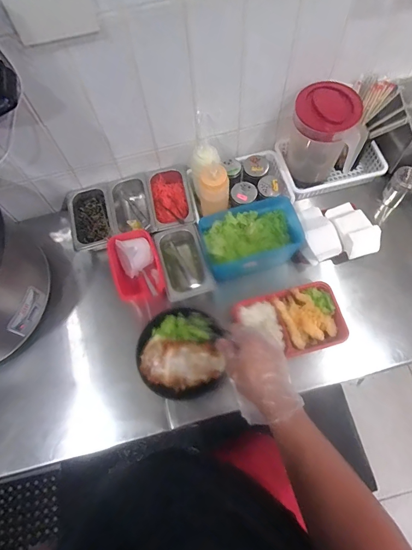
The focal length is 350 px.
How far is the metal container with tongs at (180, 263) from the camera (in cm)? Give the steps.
Opposite edges: (172, 227), (194, 296)
Real span ≈ 17.1 cm
Apparent span = √((194 − 172)² + (296 − 227)²) = 72 px
Depth = focal length × real span ÷ apparent span = 350 × 17.1 ÷ 72 = 83.1 cm
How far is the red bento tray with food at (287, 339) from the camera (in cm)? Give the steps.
Opposite edges: (234, 320), (333, 292)
Real span ≈ 22.1 cm
Apparent span = √((333 − 234)² + (320 − 292)²) = 103 px
Depth = focal length × real span ÷ apparent span = 350 × 22.1 ÷ 103 = 75.1 cm
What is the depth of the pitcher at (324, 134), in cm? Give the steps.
Opposite edges: (349, 86), (295, 184)
Real span ≈ 26.1 cm
Apparent span = √((349 − 295)² + (184 − 86)²) = 112 px
Depth = focal length × real span ÷ apparent span = 350 × 26.1 ÷ 112 = 81.6 cm
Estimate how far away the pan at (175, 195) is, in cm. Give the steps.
Opposite edges: (164, 169), (177, 225)
Real span ≈ 14.6 cm
Apparent span = √((177 − 164)² + (225 − 169)²) = 57 px
Depth = focal length × real span ÷ apparent span = 350 × 14.6 ÷ 57 = 89.6 cm
